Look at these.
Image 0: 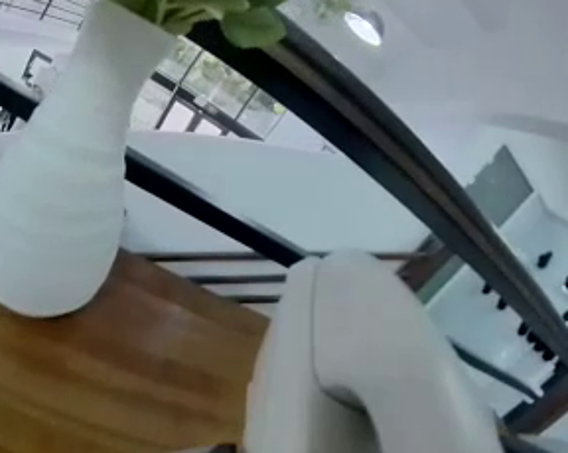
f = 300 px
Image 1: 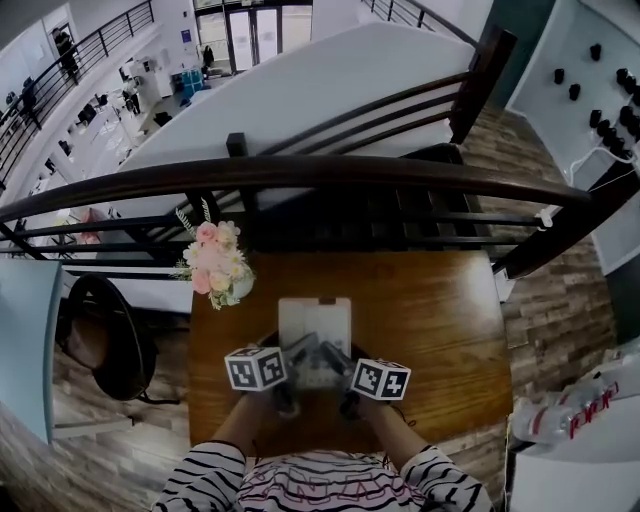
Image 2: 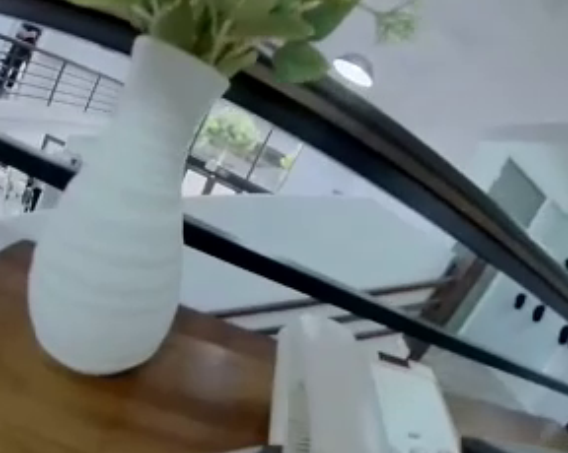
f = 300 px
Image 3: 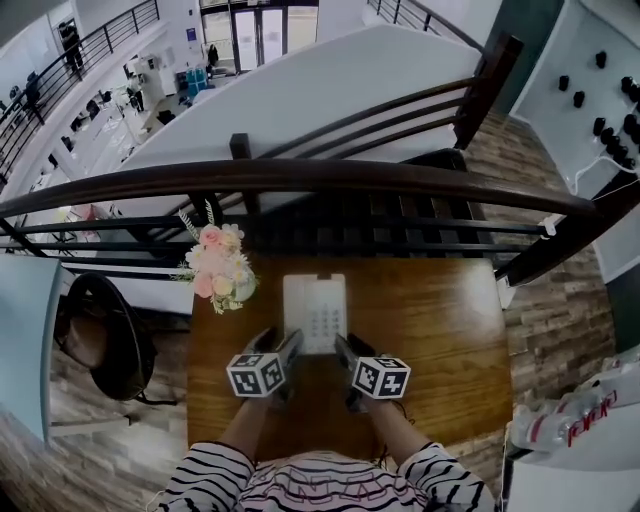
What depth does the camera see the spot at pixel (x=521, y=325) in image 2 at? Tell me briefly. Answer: Depth: 382.0 cm.
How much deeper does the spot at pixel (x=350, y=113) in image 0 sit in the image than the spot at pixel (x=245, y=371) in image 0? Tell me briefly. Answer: Around 10.8 cm deeper.
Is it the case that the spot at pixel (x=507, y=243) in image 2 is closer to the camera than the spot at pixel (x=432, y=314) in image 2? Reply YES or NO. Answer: YES.
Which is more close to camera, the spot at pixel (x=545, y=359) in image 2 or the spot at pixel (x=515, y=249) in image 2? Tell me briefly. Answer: Should be the spot at pixel (x=515, y=249) in image 2.
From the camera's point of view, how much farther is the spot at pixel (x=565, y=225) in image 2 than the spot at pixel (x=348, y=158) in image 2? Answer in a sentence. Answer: That's about 346.4 cm.
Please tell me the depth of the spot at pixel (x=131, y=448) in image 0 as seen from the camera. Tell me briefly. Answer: Somewhere near 22.2 cm.
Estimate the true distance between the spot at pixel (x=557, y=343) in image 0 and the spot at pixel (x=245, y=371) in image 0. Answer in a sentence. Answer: The distance is about 122.6 cm.
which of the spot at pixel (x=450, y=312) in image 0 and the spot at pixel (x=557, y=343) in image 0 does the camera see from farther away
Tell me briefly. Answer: The spot at pixel (x=450, y=312) in image 0.
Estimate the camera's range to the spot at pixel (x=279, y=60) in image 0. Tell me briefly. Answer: Estimated at 48.0 cm.
